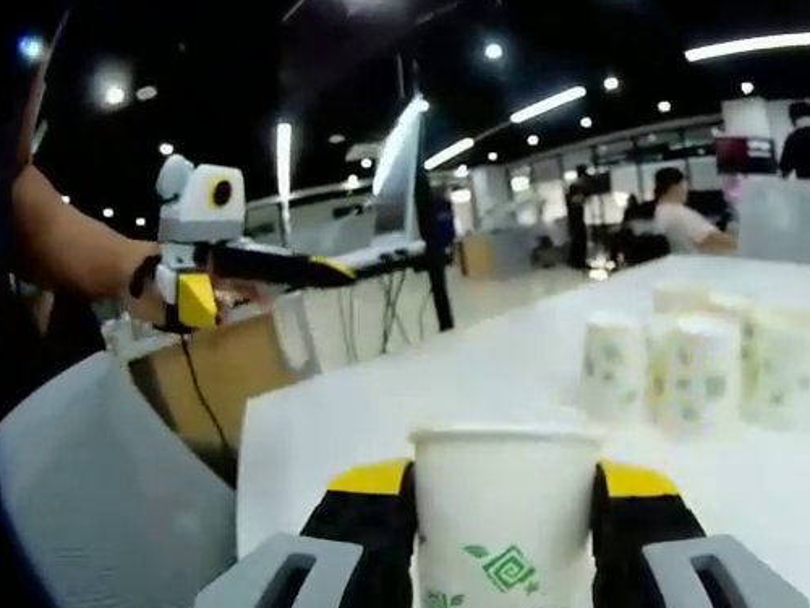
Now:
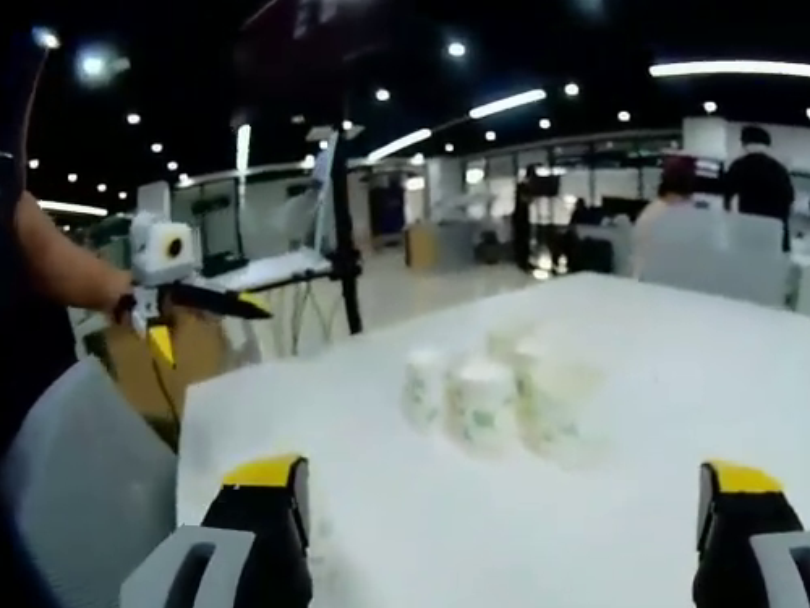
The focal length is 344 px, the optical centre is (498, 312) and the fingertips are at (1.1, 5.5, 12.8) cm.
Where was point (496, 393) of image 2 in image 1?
[730, 347]
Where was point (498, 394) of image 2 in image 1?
[731, 350]
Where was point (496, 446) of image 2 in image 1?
[714, 423]
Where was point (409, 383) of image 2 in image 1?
[594, 354]
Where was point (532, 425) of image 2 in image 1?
[753, 389]
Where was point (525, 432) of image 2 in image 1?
[743, 399]
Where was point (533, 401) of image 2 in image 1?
[759, 356]
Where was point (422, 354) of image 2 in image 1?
[603, 315]
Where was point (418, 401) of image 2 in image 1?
[608, 378]
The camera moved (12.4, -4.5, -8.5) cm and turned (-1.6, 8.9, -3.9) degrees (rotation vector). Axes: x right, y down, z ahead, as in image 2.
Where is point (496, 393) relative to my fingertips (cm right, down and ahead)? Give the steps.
Match in image 1: (730, 347)
Lens distortion: too large to triangulate
Depth by eye ≈ 29.7 cm
Right of the camera = (x − centre x) × depth ÷ focal length = (496 − 498) × 29.7 ÷ 344 = -0.2 cm
Down from the camera = (y − centre y) × depth ÷ focal length = (393 − 312) × 29.7 ÷ 344 = 7.0 cm
From the fingertips = (right, down, depth) − fingertips = (-0.2, 7.0, 29.7) − (1.1, 5.5, 12.8) = (-1.3, 1.5, 16.9) cm
Between the fingers? no
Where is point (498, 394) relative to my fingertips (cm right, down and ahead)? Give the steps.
Match in image 1: (731, 350)
Lens distortion: too large to triangulate
Depth by eye ≈ 29.8 cm
Right of the camera ≈ 0.0 cm
Down from the camera ≈ 7.3 cm
From the fingertips = (right, down, depth) − fingertips = (0.0, 7.3, 29.8) − (1.1, 5.5, 12.8) = (-1.1, 1.8, 17.0) cm
Between the fingers? no
